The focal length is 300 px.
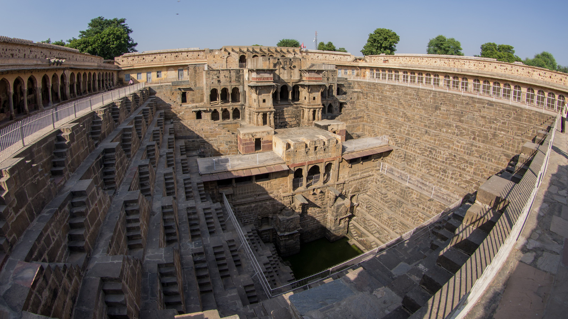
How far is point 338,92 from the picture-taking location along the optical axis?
93.7 feet

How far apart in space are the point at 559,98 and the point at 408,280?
49.6 feet

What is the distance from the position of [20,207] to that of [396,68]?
32.4 metres

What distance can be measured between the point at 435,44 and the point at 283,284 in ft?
202

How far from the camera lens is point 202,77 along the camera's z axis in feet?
77.2

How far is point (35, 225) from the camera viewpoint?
529 centimetres

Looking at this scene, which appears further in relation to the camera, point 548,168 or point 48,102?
point 48,102

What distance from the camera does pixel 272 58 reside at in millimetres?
23109

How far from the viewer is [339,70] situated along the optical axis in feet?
127

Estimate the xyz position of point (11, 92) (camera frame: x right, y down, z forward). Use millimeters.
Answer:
(-12476, -3060, 13711)

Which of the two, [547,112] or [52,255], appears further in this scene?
[547,112]

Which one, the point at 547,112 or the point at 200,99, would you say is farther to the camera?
the point at 200,99

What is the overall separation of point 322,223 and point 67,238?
1575 centimetres

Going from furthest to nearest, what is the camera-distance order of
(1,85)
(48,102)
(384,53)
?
1. (384,53)
2. (48,102)
3. (1,85)

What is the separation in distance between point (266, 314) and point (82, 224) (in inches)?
219

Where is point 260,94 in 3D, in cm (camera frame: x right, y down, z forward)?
(-167, -459, 2122)

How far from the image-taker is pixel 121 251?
7.18 metres

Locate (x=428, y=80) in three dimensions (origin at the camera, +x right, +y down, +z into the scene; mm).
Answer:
(13254, -7237, 27469)

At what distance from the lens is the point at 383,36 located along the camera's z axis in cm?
4741

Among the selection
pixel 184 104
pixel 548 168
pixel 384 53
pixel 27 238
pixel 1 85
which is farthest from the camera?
pixel 384 53

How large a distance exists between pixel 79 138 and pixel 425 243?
13.8 metres

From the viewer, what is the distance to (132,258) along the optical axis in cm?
662

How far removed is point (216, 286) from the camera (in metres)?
9.59
